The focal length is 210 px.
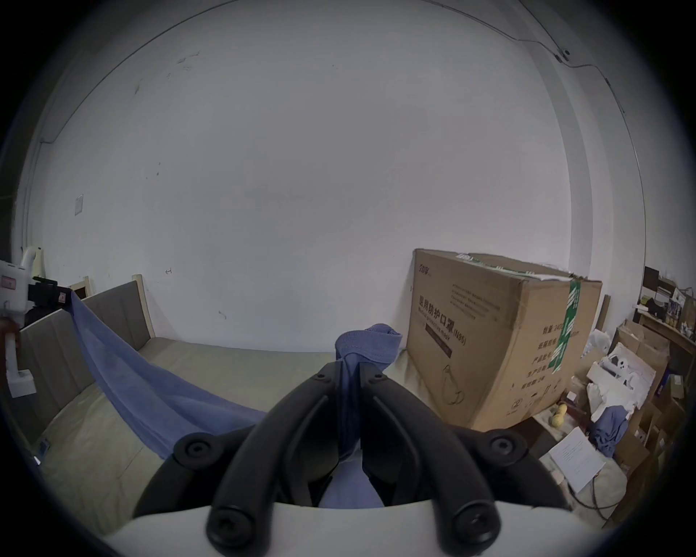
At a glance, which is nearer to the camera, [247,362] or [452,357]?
[452,357]

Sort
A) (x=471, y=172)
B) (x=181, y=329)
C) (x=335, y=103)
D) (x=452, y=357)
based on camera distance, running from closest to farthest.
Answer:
(x=452, y=357) < (x=335, y=103) < (x=471, y=172) < (x=181, y=329)

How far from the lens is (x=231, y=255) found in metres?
0.853

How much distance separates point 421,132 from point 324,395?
1.074 meters

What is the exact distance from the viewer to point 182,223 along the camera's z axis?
0.799m

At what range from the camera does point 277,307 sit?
91.5 cm

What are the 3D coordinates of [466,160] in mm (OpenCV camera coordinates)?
(587, -588, 803)

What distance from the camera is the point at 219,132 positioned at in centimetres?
71.5

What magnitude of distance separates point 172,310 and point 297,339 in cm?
76.6

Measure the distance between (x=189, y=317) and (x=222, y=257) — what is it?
41.8 cm

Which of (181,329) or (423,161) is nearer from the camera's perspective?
(423,161)

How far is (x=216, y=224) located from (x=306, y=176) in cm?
47.1

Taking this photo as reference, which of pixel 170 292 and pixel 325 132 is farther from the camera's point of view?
pixel 170 292

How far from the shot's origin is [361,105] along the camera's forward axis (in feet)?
2.410

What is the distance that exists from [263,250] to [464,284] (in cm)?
78.9

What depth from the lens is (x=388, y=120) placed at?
75.7cm

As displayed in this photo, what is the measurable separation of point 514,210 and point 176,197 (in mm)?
1814

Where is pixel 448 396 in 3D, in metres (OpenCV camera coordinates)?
(0.319, 0.371, 0.535)

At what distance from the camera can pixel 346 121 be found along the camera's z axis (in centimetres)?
75.3

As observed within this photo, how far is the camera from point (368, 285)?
36.11 inches

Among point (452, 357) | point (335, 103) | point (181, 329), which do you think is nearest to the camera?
point (452, 357)

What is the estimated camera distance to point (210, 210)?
31.54 inches

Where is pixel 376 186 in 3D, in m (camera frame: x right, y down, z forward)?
(0.122, -0.398, 0.828)
